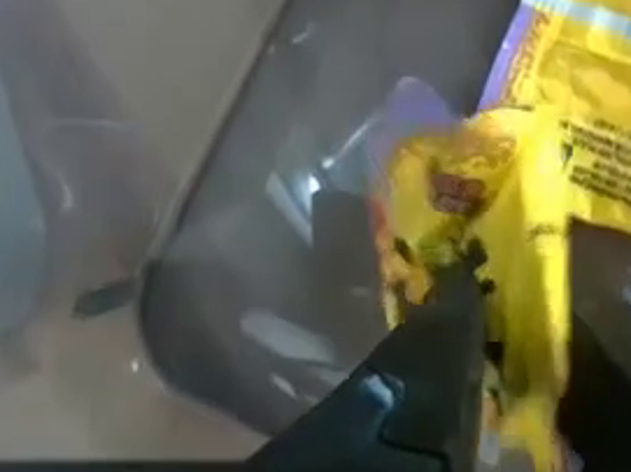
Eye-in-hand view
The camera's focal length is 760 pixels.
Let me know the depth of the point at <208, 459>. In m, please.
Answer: 0.195 m, roughly.
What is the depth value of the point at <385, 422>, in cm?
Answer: Its depth is about 6.5 cm.
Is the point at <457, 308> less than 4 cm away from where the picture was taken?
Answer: no
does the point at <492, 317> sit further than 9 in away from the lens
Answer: no
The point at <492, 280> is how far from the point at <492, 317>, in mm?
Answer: Around 5 mm, point to point.
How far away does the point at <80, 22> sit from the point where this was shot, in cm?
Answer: Roughly 19.2 cm.
